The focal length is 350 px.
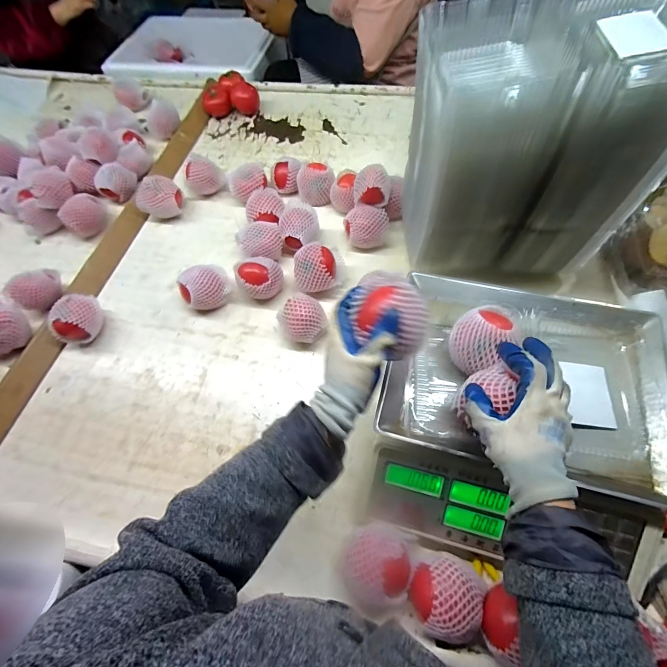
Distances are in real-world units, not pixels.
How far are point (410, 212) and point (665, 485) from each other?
1.673 feet

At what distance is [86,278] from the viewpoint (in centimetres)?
76.9

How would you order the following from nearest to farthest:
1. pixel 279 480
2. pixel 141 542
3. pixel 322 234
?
pixel 141 542 → pixel 279 480 → pixel 322 234

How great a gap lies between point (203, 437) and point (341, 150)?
74.1 cm

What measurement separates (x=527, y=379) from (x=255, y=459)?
0.280 meters

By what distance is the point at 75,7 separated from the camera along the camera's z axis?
3.378ft

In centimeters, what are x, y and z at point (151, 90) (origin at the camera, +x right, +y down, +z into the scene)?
(-52.0, -69.5, 101.0)

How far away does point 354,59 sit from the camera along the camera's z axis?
98.4 centimetres

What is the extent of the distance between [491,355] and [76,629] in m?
0.429

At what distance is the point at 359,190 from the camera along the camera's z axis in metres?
0.698

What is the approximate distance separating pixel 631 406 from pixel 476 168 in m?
0.357

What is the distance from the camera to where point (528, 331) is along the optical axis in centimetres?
44.0

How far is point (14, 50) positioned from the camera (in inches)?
41.64

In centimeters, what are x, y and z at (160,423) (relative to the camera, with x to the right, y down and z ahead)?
(-29.6, 15.3, 60.3)

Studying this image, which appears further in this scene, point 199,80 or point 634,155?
point 199,80

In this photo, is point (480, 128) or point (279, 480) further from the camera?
point (480, 128)

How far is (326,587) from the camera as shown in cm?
48.2

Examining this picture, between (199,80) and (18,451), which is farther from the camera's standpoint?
(199,80)

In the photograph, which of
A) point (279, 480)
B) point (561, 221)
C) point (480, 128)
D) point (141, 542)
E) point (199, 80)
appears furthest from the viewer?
point (199, 80)

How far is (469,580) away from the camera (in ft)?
1.369

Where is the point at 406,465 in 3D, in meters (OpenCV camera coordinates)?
(0.097, 0.175, 0.467)

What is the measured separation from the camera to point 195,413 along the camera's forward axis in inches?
23.76

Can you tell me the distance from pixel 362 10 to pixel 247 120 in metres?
0.394
